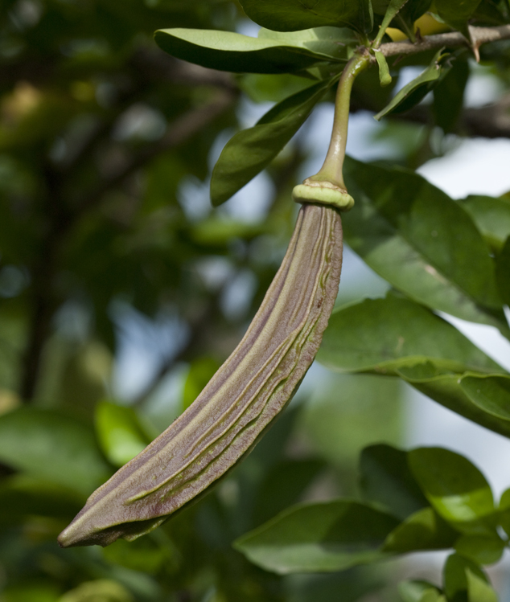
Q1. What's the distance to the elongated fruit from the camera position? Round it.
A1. ~31cm

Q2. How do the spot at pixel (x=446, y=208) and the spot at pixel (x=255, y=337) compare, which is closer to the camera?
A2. The spot at pixel (x=255, y=337)

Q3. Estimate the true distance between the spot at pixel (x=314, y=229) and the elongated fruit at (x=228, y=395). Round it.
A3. ~6cm

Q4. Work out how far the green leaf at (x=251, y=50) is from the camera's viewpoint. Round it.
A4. ~33cm

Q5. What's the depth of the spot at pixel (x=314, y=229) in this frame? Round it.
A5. ~33cm

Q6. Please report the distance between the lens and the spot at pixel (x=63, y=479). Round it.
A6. ~49cm

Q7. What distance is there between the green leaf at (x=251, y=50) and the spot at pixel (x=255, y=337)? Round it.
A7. ~10cm

